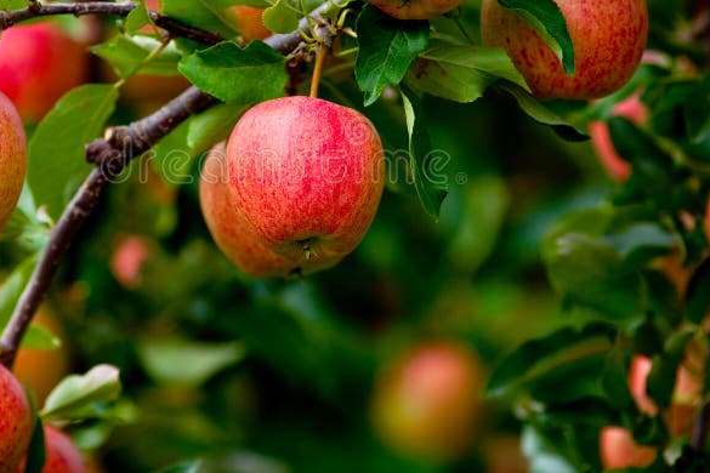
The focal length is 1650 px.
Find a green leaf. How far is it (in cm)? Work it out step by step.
Position in the image: (67, 144)
Endpoints: (39, 207), (95, 84)
Apparent size = √((95 - 39)² + (207 - 84)²) = 135 px
True size ≈ 6.3 cm
Distance = focal length × true size / apparent size = 1650 × 6.3 / 135 = 77.0 cm
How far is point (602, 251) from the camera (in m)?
0.828
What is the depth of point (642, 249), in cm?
81.9
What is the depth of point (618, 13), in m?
0.685
